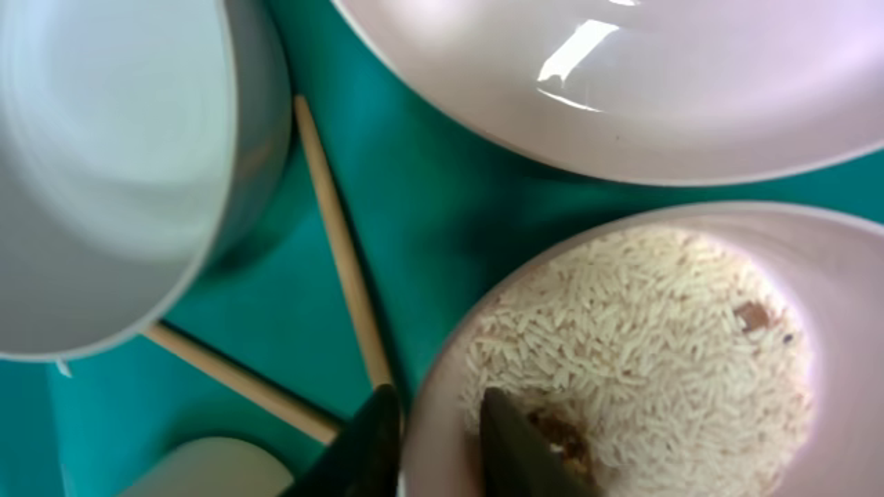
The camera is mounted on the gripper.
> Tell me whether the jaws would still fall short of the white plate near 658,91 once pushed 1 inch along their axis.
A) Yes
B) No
A)
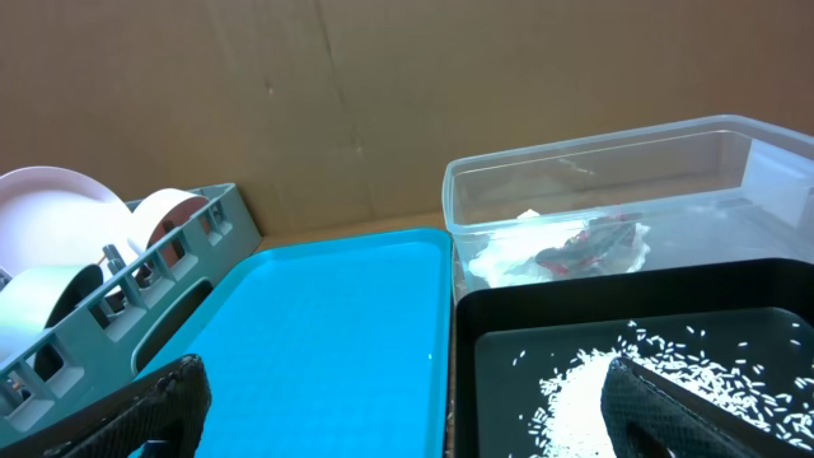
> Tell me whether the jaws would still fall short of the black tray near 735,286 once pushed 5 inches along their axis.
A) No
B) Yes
B)
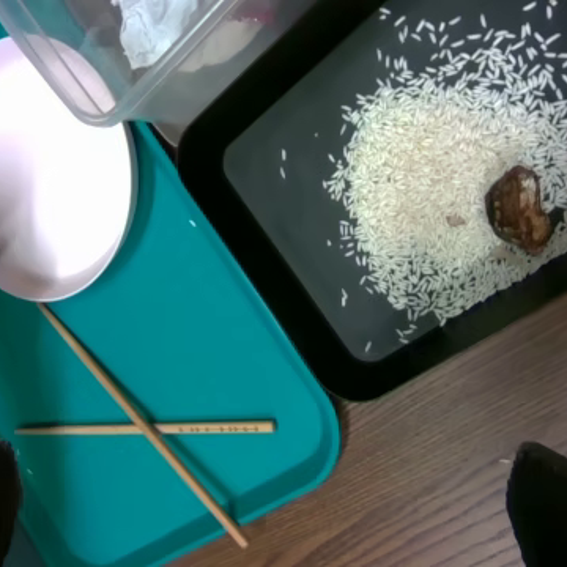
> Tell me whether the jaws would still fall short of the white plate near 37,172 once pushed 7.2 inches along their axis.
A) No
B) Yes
B)
